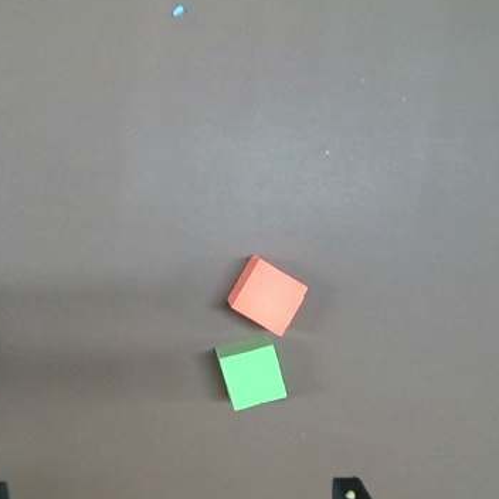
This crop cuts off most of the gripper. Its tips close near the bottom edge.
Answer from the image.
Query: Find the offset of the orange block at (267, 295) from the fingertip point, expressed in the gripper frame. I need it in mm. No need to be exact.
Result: 75 mm right, 4 mm up, 406 mm forward.
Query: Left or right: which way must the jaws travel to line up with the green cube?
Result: Right.
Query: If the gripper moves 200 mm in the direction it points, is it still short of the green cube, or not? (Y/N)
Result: Y.
